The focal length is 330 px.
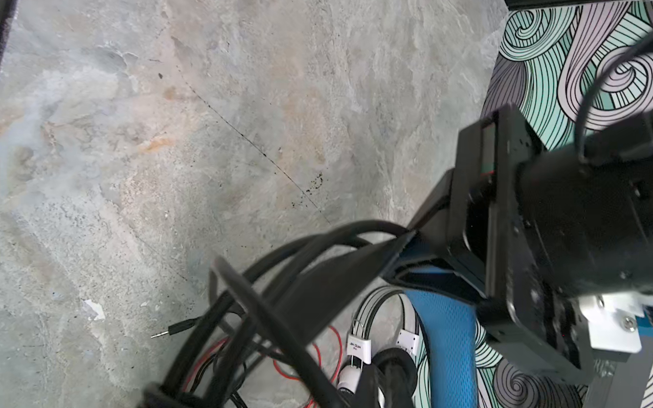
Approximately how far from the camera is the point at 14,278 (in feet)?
0.93

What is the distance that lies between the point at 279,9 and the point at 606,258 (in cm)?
36.3

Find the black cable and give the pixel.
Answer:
(253, 272)

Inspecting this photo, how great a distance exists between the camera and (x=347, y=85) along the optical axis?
44.0 cm

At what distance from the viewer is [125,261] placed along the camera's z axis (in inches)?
12.84

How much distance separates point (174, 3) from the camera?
0.982 feet

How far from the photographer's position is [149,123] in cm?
31.0

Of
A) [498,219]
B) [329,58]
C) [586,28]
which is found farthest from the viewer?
[586,28]

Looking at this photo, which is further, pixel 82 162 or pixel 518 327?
pixel 82 162

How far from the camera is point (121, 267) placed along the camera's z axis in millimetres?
325

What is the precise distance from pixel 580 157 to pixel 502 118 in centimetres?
4.5

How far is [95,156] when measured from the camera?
293 mm

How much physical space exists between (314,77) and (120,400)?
1.207 ft

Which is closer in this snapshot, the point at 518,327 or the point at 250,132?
the point at 518,327

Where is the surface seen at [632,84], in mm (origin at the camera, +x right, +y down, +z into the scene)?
(582, -215, 539)

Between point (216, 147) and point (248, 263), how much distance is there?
13.3cm

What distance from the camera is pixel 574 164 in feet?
0.33

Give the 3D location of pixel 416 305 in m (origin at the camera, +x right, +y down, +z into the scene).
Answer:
(0.057, 0.058, 0.198)
